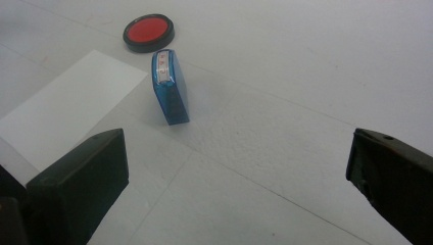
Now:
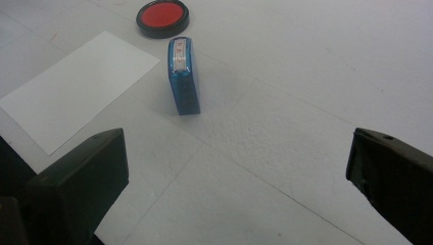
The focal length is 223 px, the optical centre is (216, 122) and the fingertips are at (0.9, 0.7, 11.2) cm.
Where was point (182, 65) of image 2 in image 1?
[166, 76]
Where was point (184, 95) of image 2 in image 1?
[171, 105]
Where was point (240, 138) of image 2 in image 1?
[229, 142]
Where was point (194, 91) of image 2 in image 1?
[180, 100]
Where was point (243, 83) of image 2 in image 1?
[230, 88]
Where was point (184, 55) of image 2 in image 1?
[167, 66]
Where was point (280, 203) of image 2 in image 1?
[272, 203]
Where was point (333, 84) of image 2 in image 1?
[317, 82]
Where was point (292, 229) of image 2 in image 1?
[285, 227]
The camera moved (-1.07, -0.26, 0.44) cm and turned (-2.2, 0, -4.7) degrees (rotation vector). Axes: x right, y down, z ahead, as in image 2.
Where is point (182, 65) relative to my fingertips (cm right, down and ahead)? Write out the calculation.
Match in image 1: (166, 76)
Lens distortion: small
With the camera's turn undone = (166, 76) rotated by (2.2, 0, 4.7) degrees = (170, 63)
Disparity in x = 170 - 182 = -12 px
Pixels from centre = 170 - 216 = -46 px
Depth = (focal length * move right - pixels from centre * move ahead) / disparity = (223 * (-1.07) - (-46) * 0.44) / (-12) = (-238.61 - (-20.24)) / (-12) = -218.37 / (-12) = 18.2 cm
Right of the camera = (x - centre x) * depth / focal length = (182 - 216) * 18.2 / 223 = -2.8 cm
Down from the camera = (y - centre y) * depth / focal length = (65 - 122) * 18.2 / 223 = -4.7 cm
From the fingertips = (right, down, depth) - fingertips = (-2.8, -4.7, 18.2) - (0.9, 0.7, 11.2) = (-3.7, -5.4, 7.0) cm
Would closing now pinch that exact spot? no
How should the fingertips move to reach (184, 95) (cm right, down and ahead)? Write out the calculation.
Match in image 1: (171, 105)
Lens distortion: small
With the camera's turn undone = (171, 105) rotated by (2.2, 0, 4.7) degrees = (173, 93)
Disparity in x = 173 - 184 = -11 px
Pixels from centre = 173 - 216 = -43 px
Depth = (focal length * move right - pixels from centre * move ahead) / disparity = (223 * (-1.07) - (-43) * 0.44) / (-11) = (-238.61 - (-18.92)) / (-11) = -219.69 / (-11) = 20.0 cm
Right of the camera = (x - centre x) * depth / focal length = (184 - 216) * 20.0 / 223 = -2.9 cm
Down from the camera = (y - centre y) * depth / focal length = (95 - 122) * 20.0 / 223 = -2.4 cm
From the fingertips = (right, down, depth) - fingertips = (-2.9, -2.4, 20.0) - (0.9, 0.7, 11.2) = (-3.8, -3.1, 8.8) cm
Would closing now pinch that exact spot? no
